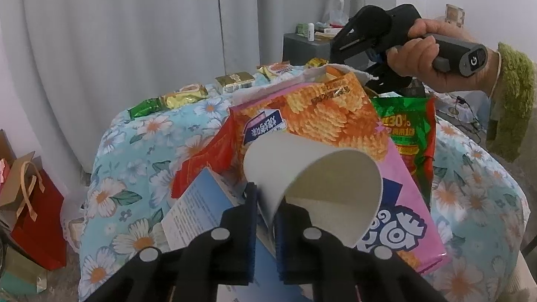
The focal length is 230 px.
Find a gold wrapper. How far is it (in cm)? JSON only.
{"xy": [196, 92], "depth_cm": 43.8}
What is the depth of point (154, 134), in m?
0.337
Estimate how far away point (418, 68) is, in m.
0.194
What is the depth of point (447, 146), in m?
0.270
